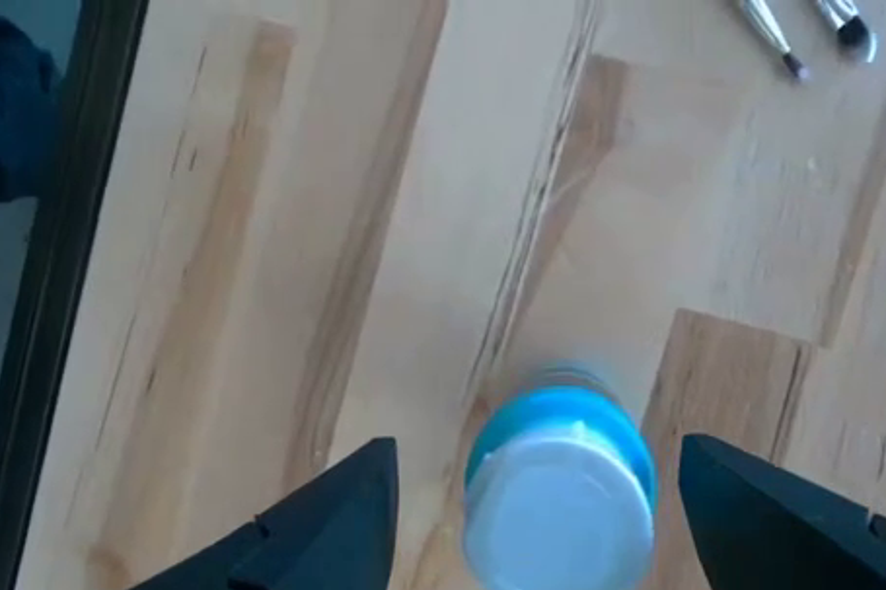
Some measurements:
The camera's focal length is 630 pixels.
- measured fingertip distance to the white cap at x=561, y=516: 1in
